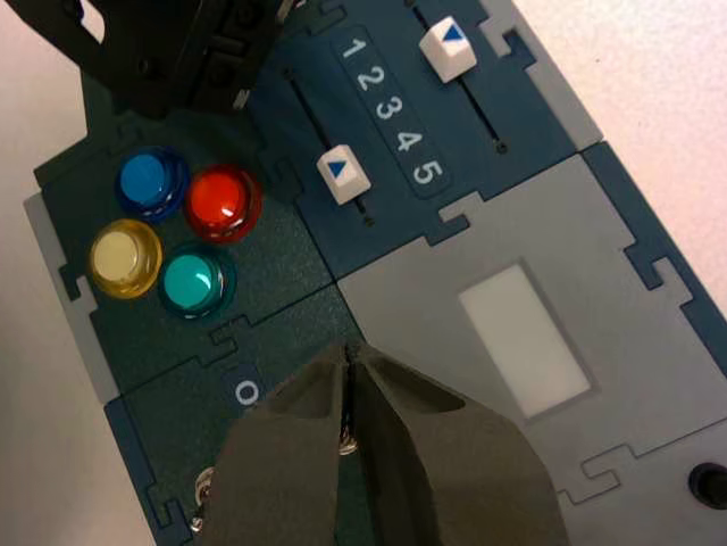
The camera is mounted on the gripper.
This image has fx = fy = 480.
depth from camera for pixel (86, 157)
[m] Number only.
0.202
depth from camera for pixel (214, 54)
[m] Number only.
0.111
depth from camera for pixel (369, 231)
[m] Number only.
0.186
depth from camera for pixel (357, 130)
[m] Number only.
0.191
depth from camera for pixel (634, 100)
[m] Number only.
0.270
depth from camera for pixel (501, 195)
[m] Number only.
0.183
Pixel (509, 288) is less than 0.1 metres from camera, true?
No.
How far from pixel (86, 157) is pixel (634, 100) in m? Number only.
0.276
